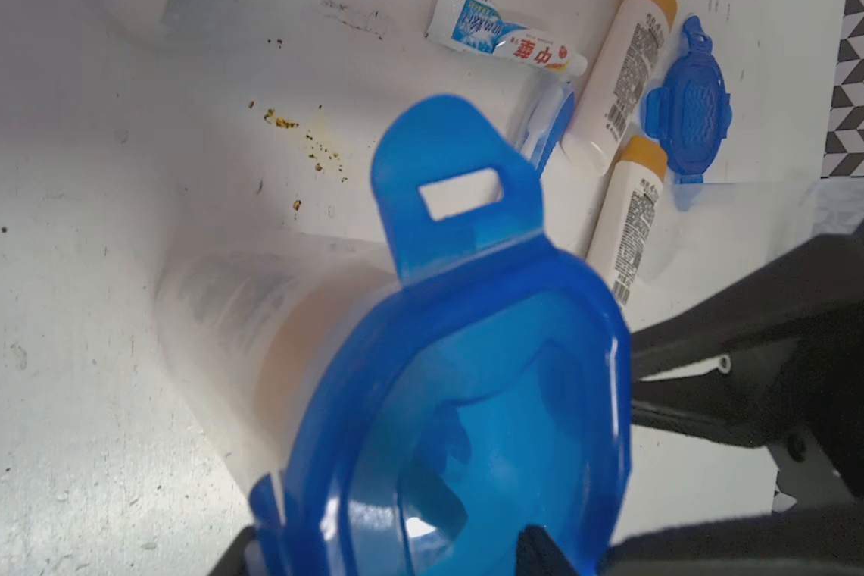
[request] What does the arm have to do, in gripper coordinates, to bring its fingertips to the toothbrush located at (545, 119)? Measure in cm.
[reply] 9.9 to the right, 2.2 up and 22.6 forward
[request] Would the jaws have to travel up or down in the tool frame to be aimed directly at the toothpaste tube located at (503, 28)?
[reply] up
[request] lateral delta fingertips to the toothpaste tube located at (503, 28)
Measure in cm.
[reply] 6.8 to the right
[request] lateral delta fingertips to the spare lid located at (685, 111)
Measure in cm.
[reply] 22.8 to the right
